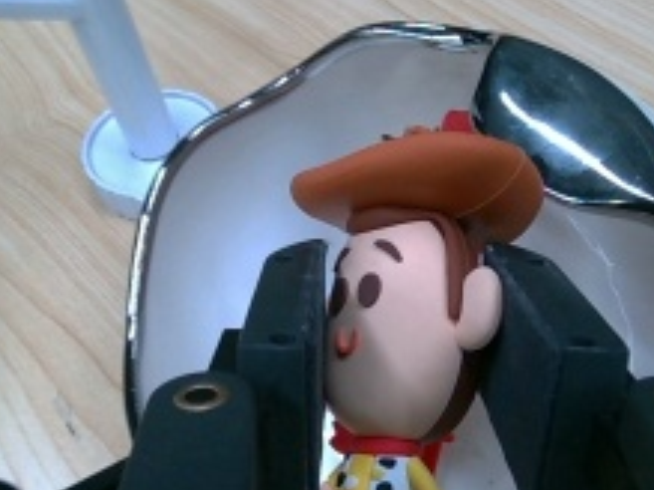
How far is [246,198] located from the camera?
0.567 ft

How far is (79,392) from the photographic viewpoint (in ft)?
0.73

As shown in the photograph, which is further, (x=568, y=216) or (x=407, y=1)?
(x=407, y=1)

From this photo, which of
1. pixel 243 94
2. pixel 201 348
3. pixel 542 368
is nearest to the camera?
pixel 542 368

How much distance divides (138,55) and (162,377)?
0.13m

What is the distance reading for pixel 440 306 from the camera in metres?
0.09

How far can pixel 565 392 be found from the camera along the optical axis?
7.1 centimetres

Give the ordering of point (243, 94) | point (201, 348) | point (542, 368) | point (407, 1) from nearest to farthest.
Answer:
1. point (542, 368)
2. point (201, 348)
3. point (243, 94)
4. point (407, 1)

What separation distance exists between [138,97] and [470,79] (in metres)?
0.14

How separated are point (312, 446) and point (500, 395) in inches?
1.11

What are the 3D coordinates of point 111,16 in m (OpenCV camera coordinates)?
(-0.068, -0.073, 0.213)

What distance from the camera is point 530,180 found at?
3.86 inches

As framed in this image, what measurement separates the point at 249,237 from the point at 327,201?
78 millimetres

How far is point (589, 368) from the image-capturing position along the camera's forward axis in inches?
2.76

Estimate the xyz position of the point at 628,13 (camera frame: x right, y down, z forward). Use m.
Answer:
(0.139, -0.106, 0.297)

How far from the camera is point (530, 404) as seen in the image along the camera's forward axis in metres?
0.08

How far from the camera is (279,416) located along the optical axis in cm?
7.5

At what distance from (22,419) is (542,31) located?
0.27m

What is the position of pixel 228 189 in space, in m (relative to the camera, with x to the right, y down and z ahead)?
(-0.025, -0.014, 0.169)

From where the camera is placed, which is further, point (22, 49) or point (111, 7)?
point (22, 49)

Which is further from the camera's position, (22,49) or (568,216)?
(22,49)

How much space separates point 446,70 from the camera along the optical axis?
0.15 metres

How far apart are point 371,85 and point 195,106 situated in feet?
0.43
